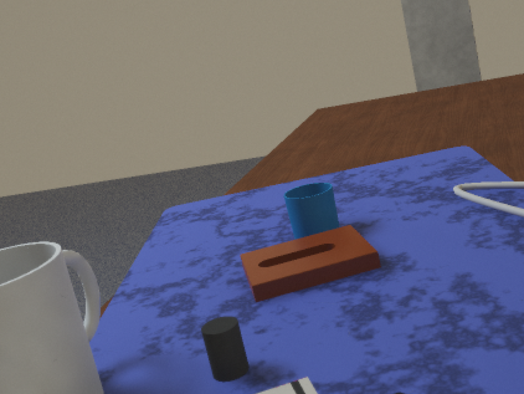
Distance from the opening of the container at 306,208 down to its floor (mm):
40 mm
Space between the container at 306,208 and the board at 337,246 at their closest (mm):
19 mm
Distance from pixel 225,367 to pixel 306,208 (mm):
227 mm
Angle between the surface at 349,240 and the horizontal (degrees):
0°
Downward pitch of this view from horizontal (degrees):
15°
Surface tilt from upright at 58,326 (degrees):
0°
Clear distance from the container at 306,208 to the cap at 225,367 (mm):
203 mm
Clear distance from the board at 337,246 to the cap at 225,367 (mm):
87 mm
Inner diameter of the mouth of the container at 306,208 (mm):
43 mm
